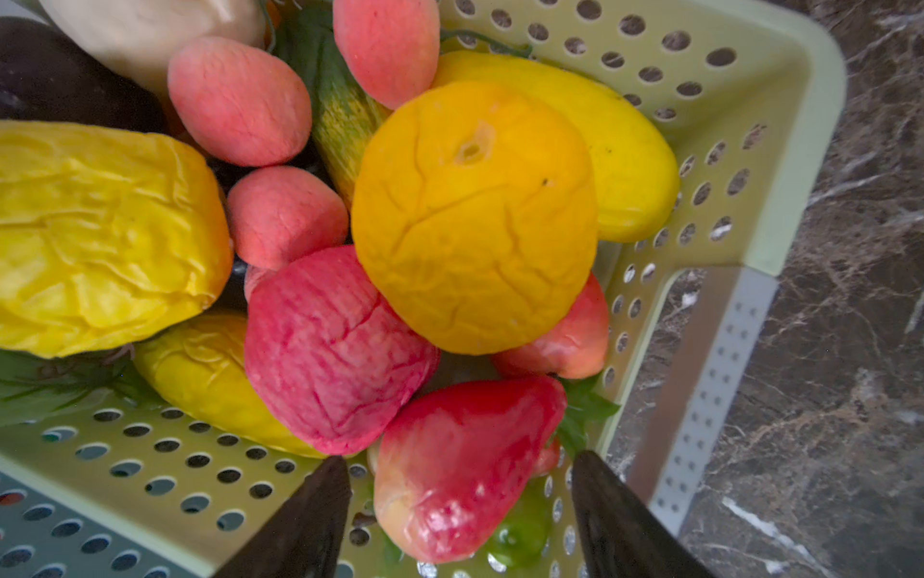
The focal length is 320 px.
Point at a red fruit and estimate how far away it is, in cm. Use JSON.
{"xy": [463, 442], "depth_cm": 10.1}
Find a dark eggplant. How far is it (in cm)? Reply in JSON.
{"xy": [117, 105], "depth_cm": 11.8}
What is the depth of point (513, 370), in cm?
13.3
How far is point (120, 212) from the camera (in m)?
0.085
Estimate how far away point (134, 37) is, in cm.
10.8
